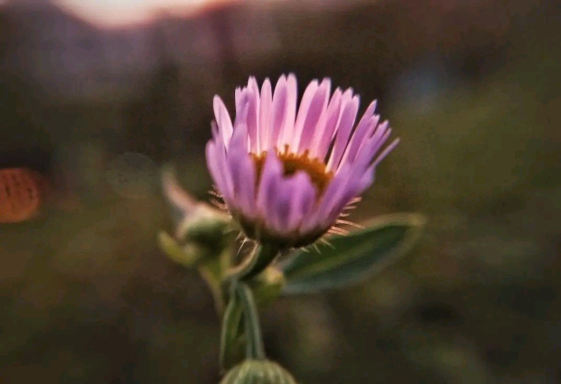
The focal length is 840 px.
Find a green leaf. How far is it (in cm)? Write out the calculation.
Position in the image: (353, 254)
Endpoints: (284, 287), (425, 221)
Apparent span = sqrt((425 - 284)^2 + (287 - 221)^2) = 156 px
Actual span ≈ 1.8 cm
Distance = focal length * actual span / apparent span = 840 * 1.8 / 156 = 9.7 cm
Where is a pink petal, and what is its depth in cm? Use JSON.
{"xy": [343, 132], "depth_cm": 7.3}
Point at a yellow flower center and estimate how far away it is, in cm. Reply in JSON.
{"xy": [298, 165], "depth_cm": 7.7}
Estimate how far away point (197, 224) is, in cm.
8.9
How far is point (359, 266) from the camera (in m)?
0.096
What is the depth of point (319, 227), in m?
0.070
